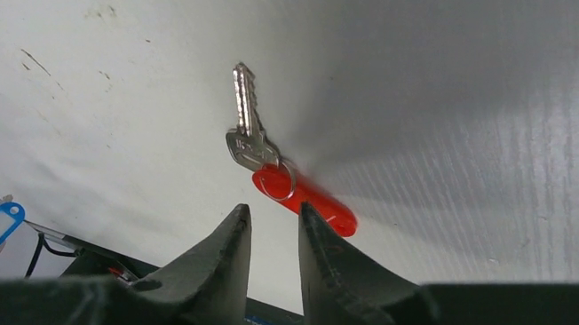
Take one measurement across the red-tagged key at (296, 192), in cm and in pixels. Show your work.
Real size ≈ 4.5 cm
Edge pixels: (259, 170), (355, 228)
Size in pixels = √((355 − 259)² + (228 − 170)²) = 112 px
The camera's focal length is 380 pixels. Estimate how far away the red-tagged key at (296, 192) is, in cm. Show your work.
Distance = focal length × real size ÷ size in pixels = 380 × 4.5 ÷ 112 = 15.3 cm
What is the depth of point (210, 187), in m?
0.202
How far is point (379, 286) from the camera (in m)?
0.070
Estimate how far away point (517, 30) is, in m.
0.076
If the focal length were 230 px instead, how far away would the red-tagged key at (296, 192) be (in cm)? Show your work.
Distance = focal length × real size ÷ size in pixels = 230 × 4.5 ÷ 112 = 9.2 cm
